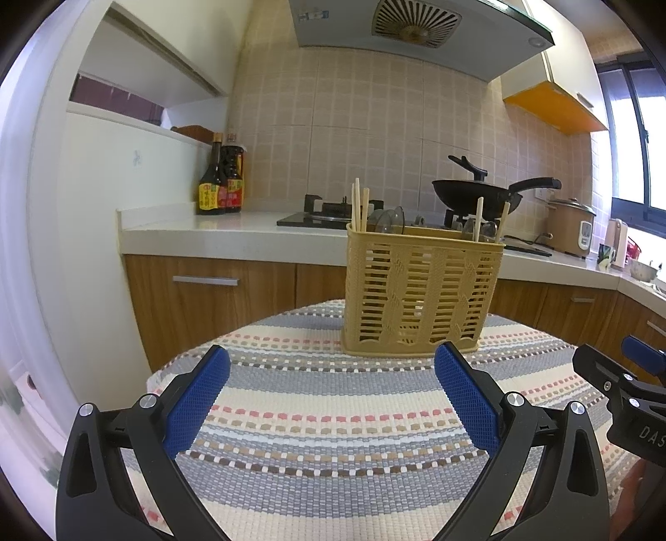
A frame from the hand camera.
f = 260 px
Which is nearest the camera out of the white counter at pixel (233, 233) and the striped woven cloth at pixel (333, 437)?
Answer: That's the striped woven cloth.
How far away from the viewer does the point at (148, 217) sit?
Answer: The depth is 48.9 centimeters.
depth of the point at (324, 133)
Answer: 88.3 centimeters.
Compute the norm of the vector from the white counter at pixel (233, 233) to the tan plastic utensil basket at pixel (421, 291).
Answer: ~31.0 centimeters
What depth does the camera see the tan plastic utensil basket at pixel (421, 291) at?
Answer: Depth: 26.2 centimeters.
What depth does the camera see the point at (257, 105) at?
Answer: About 83.6 centimeters.
